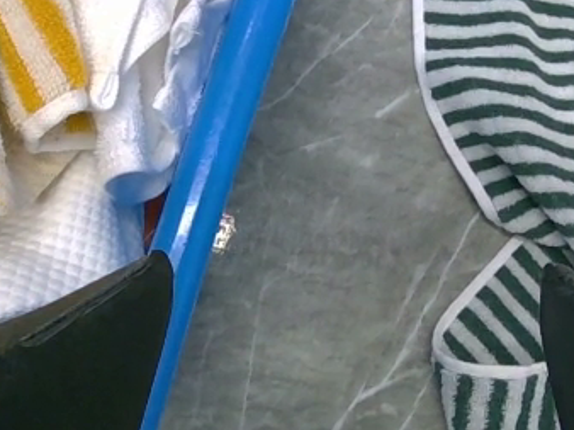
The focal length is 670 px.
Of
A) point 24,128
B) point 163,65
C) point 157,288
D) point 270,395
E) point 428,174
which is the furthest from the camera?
point 428,174

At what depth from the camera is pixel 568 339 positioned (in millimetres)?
123

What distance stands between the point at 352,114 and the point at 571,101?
0.441 feet

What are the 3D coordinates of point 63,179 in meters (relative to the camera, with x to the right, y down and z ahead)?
(-0.070, -0.012, 0.222)

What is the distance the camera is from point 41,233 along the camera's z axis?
0.708 feet

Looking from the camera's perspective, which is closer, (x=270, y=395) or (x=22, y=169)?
(x=22, y=169)

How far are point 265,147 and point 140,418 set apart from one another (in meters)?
0.23

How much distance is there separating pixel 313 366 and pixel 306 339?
0.046 feet

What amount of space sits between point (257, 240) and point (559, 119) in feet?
0.61

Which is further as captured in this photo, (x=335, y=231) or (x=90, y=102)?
(x=335, y=231)

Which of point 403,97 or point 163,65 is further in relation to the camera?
point 403,97

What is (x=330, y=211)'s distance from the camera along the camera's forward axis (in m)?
0.35

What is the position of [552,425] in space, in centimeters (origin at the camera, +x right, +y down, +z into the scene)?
(14.0, 11.2, 33.8)

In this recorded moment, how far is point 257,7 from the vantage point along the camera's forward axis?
0.23m

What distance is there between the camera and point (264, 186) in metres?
0.35

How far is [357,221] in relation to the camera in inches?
13.90

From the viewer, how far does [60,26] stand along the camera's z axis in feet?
0.67

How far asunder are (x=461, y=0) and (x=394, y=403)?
0.23 metres

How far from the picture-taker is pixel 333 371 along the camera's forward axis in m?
0.34

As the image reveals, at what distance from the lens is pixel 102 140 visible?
21.7 cm

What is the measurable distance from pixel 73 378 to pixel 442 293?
272 mm

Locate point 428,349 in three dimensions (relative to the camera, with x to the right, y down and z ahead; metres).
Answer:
(0.076, 0.072, 0.350)

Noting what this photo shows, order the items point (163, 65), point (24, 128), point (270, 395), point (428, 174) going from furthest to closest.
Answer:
point (428, 174) → point (270, 395) → point (163, 65) → point (24, 128)
